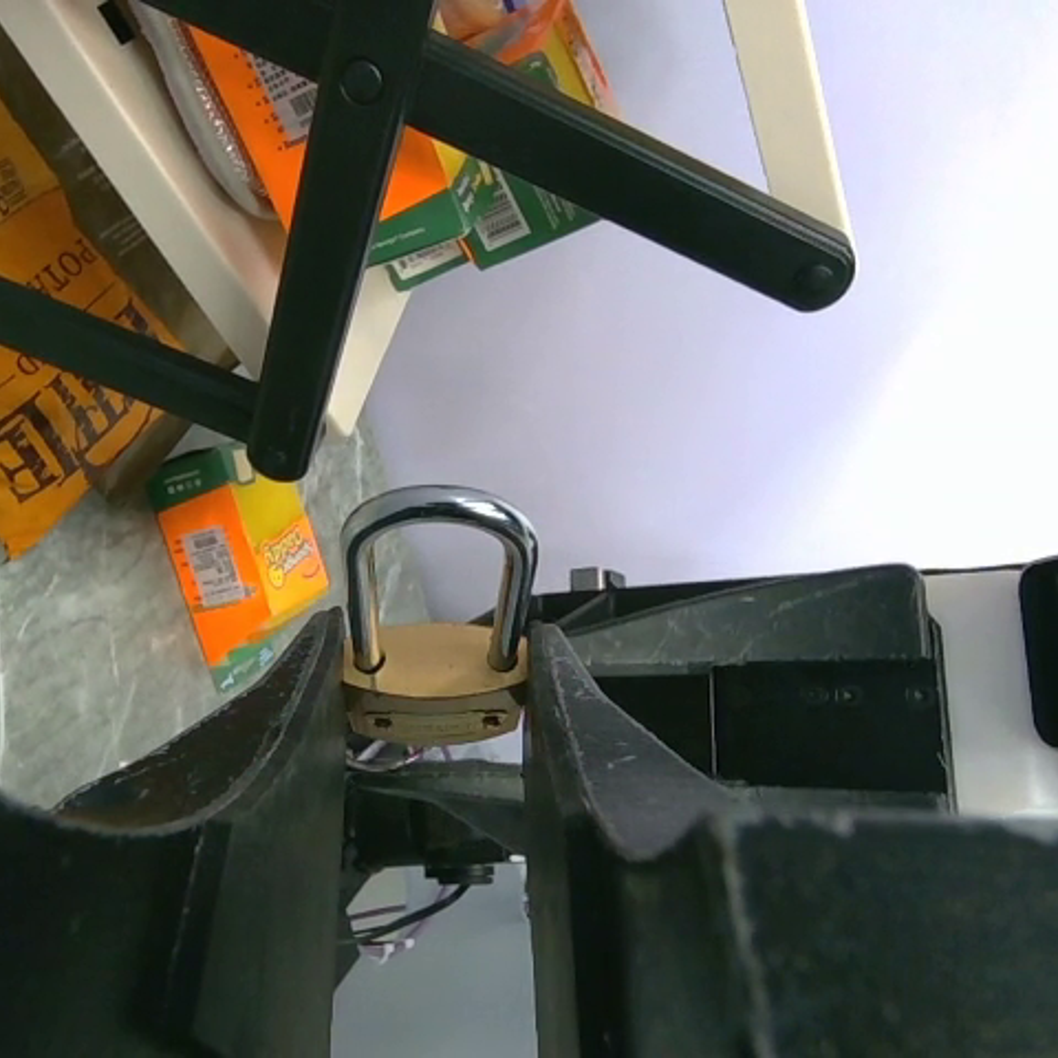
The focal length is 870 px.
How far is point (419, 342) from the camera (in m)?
0.869
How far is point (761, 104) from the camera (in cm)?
25.5
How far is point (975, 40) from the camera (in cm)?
66.1
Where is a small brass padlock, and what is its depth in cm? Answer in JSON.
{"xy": [428, 684], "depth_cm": 10.9}
